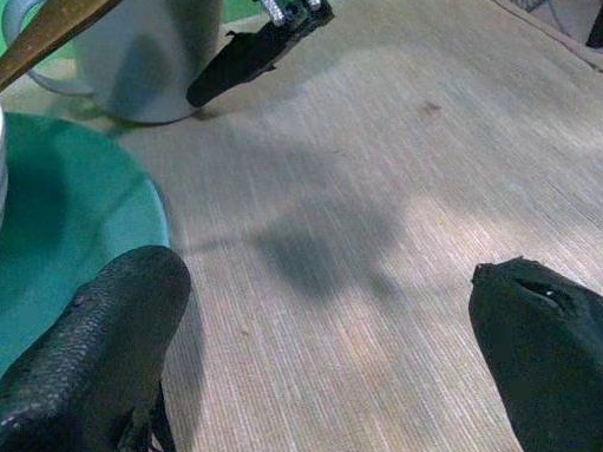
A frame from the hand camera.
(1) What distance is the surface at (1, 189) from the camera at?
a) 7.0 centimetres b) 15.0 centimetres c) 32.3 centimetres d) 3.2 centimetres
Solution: b) 15.0 centimetres
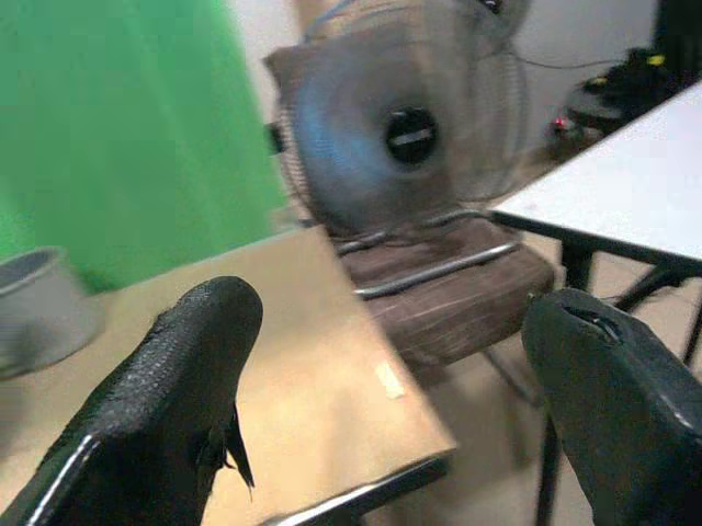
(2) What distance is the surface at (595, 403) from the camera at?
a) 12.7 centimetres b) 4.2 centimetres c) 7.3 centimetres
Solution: c) 7.3 centimetres
